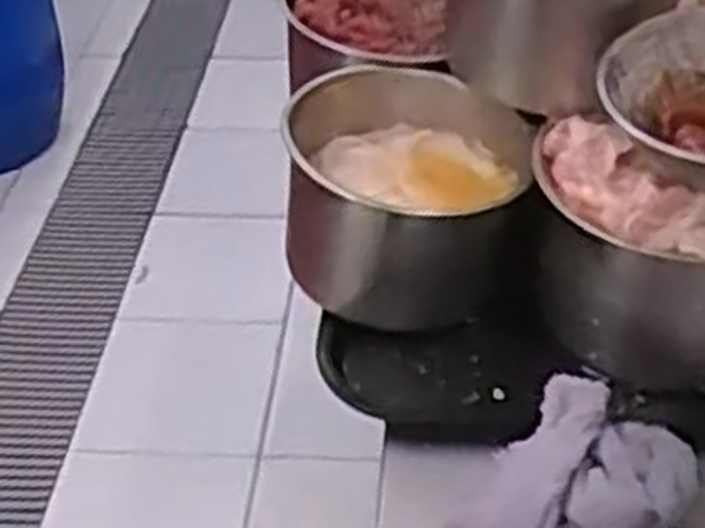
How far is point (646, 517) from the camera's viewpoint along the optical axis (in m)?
0.666

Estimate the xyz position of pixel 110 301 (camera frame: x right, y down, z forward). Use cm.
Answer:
(-43.3, 6.7, 217.1)

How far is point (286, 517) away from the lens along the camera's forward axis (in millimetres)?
1834

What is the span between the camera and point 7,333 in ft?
6.970

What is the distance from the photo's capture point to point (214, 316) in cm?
211.0

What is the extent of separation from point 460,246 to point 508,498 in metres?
0.169

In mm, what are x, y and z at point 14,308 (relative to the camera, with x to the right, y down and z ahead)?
(-597, 77, 2150)

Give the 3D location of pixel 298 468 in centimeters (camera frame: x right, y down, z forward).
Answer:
(-8.2, 31.2, 185.7)

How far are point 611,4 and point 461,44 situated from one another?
5.29 inches

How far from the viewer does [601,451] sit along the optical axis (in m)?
0.689

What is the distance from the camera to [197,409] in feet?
6.428

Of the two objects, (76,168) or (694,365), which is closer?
(694,365)

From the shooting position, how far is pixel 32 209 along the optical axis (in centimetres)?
231.0

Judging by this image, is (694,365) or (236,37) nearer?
(694,365)

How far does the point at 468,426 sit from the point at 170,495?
1172mm

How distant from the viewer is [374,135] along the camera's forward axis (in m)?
0.885

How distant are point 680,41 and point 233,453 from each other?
1.289m

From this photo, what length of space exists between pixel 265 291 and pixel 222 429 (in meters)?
0.304

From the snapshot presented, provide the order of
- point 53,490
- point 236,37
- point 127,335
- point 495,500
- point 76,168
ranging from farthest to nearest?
point 236,37 → point 76,168 → point 127,335 → point 53,490 → point 495,500

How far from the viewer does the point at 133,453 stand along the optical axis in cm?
189.7

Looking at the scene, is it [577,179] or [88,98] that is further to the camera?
[88,98]

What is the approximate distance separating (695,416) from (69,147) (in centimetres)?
203.1

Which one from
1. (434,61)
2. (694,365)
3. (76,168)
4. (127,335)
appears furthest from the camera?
(76,168)
